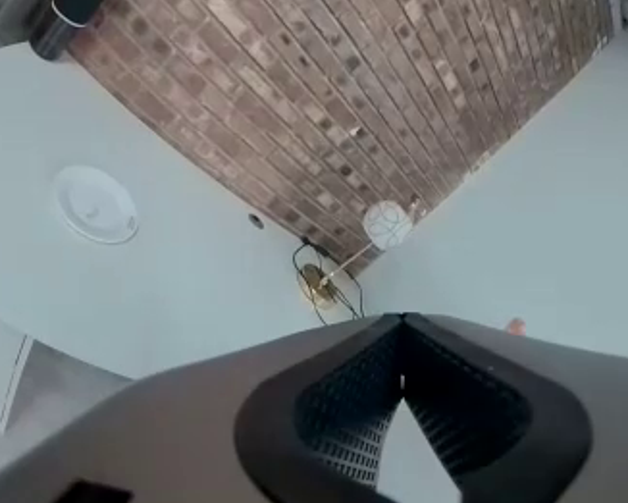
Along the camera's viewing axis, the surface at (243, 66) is 648 mm out.
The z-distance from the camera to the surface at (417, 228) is 1169 mm.
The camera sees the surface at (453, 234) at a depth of 1055 mm.
